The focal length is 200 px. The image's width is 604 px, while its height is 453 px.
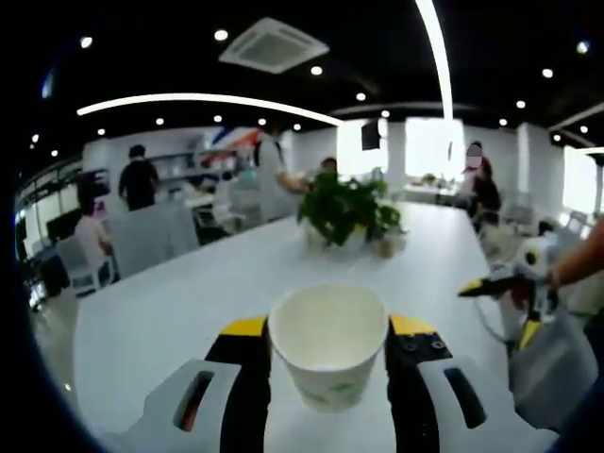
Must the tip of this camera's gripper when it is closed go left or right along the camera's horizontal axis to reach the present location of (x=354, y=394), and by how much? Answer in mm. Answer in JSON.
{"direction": "right", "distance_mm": 22}

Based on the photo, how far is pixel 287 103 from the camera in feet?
13.12

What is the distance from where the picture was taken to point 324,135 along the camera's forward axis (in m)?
5.69

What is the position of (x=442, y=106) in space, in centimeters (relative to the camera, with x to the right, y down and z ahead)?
(266.6, -278.9, 319.9)

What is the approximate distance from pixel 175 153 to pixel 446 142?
6638 millimetres

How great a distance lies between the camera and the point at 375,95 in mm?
3811

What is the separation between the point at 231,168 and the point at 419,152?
4986mm

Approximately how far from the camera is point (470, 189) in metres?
2.39

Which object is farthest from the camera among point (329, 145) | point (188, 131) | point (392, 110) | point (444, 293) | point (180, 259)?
point (329, 145)

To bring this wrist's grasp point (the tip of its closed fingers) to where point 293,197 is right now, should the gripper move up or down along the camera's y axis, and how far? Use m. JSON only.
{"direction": "up", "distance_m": 0.305}

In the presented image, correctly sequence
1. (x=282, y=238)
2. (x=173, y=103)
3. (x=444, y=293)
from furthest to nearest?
(x=173, y=103) → (x=282, y=238) → (x=444, y=293)

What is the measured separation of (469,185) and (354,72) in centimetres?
273.9

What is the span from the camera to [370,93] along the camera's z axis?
371.8 cm

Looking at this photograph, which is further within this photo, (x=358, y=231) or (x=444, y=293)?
(x=358, y=231)

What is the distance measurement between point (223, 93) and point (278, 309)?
14.524ft

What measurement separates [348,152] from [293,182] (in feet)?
15.47

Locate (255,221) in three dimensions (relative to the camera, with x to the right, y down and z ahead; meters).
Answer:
(-0.709, -0.117, 2.073)

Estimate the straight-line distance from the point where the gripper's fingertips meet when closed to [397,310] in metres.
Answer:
0.40

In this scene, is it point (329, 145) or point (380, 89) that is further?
point (329, 145)

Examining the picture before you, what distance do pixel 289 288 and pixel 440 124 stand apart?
547.7 centimetres

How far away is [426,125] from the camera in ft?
13.80

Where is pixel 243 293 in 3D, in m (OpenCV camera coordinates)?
(-0.228, 0.176, 0.534)

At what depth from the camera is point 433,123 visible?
4057 mm

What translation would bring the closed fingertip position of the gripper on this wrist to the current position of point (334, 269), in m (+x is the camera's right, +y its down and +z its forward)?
(0.046, 0.074, 0.540)

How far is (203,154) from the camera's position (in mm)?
4136

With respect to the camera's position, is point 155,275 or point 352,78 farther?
point 352,78

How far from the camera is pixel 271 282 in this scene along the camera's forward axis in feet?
1.94
